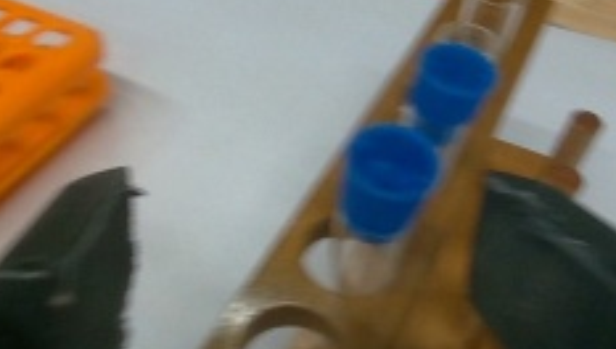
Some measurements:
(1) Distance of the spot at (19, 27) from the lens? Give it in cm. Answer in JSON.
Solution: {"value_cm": 29.6}
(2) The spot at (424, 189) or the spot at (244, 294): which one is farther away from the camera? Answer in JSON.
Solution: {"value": "spot at (244, 294)"}
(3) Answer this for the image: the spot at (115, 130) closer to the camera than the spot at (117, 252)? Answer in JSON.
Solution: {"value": false}
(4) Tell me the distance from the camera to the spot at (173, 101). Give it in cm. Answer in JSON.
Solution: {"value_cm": 30.0}
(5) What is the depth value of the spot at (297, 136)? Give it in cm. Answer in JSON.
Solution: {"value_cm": 28.5}
